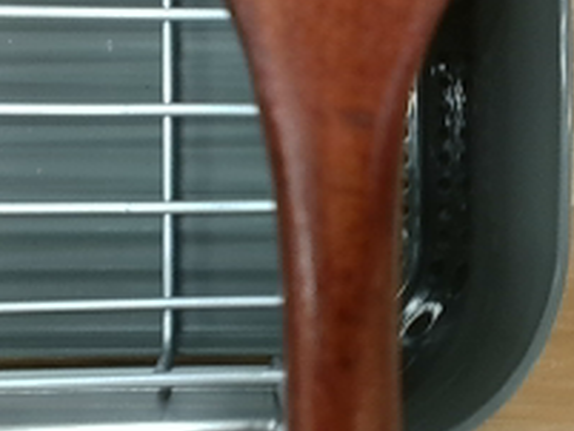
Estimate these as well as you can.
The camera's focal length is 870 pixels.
(1) Estimate the real-world distance between the spot at pixel <455, 144> and the spot at pixel <121, 403>. Reply in plain English.
Solution: Roughly 11.9 cm.
(2) Would the spot at pixel <121, 403> be farther from the viewpoint than the spot at pixel <558, 127>?
Solution: Yes.
(3) what depth is the spot at pixel <21, 315> at
Reply in plain English.
Solution: It's roughly 28.6 cm from the lens.
(4) Depth estimate for the spot at pixel <435, 135>, please. Reply in plain English.
Solution: 26.5 cm from the camera.
(5) the depth at the spot at pixel <121, 169>? Reply in plain English.
Solution: The depth is 28.8 cm.
(6) The spot at pixel <435, 135> is how far from the spot at pixel <21, 315>? Reply in plain English.
Solution: Around 14.5 cm.
(7) Find the depth of the spot at pixel <121, 121>. Reply in plain English.
Solution: Approximately 28.7 cm.
